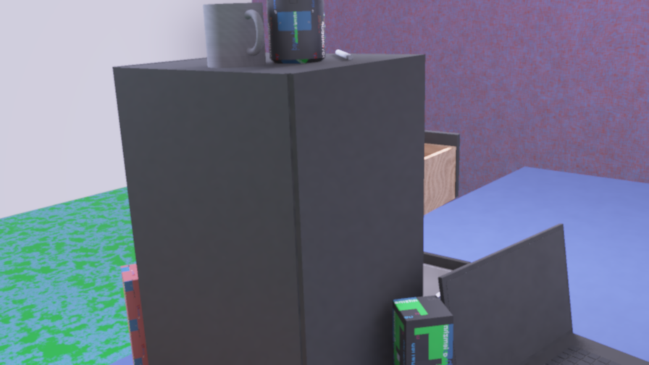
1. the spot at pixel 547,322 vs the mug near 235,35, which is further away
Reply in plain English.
Looks like the spot at pixel 547,322.
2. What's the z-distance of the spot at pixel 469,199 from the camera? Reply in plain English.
2107 millimetres.
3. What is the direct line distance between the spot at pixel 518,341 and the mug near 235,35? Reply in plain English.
716 millimetres
